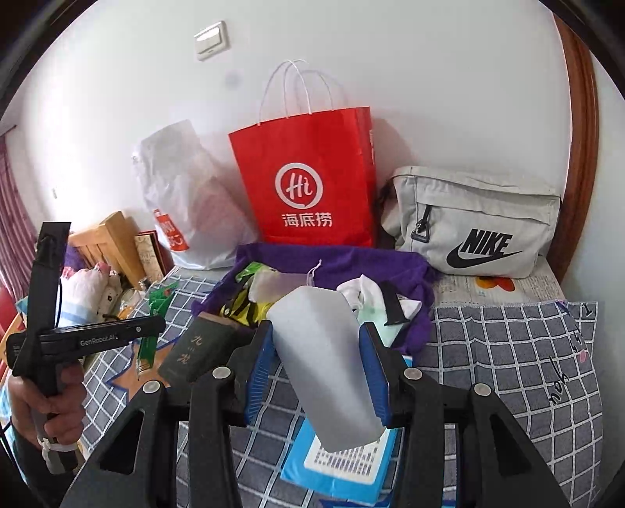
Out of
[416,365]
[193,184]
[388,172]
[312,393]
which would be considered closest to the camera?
[312,393]

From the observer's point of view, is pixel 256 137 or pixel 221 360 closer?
pixel 221 360

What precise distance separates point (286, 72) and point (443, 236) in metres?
0.43

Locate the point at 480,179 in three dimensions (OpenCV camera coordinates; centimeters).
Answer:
(26.3, -13.9, 30.6)

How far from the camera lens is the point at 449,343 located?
0.28 meters

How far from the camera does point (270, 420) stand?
24.4 cm

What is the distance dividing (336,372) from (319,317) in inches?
1.14

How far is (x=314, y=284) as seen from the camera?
0.41 m

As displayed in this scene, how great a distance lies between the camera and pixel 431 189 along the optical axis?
33.5 cm

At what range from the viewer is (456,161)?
38.7cm

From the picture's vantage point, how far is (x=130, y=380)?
0.29m

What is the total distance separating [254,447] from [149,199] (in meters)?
0.47

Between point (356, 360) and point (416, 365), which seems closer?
point (356, 360)

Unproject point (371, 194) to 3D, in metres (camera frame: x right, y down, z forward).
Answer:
(0.093, -0.124, 0.395)

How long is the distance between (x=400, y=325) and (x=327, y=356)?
19.8cm

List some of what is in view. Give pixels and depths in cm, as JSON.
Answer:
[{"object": "grey Nike bag", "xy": [477, 223], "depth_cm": 31.5}, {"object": "green packet", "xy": [150, 344], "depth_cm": 19.5}, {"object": "white foam block", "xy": [324, 360], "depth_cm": 10.5}, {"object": "blue tissue pack", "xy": [344, 465], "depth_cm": 15.2}, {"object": "dark box", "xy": [195, 348], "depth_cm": 27.2}]

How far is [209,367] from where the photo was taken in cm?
25.5

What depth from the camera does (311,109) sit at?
402 millimetres
